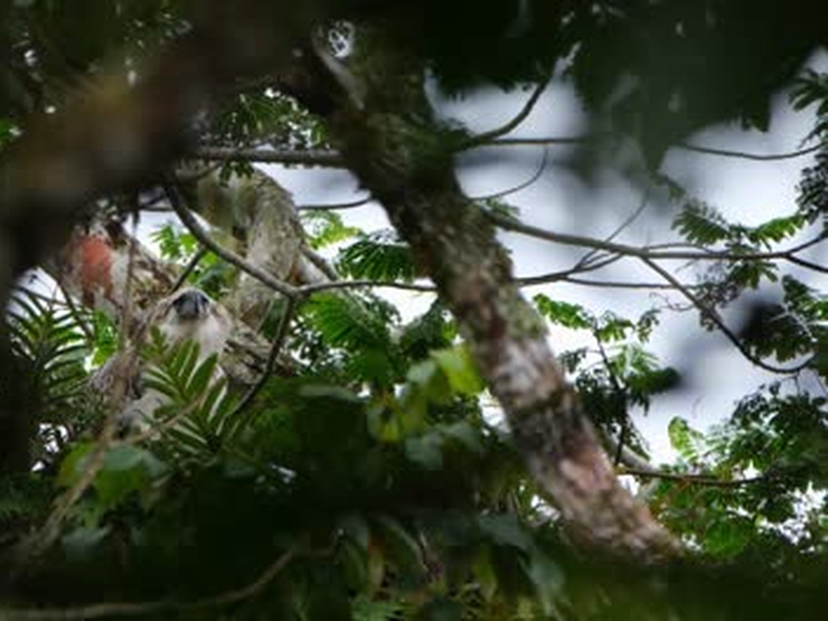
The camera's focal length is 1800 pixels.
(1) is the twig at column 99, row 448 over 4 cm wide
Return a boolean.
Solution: false
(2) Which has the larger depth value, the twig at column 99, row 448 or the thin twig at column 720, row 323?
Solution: thin twig
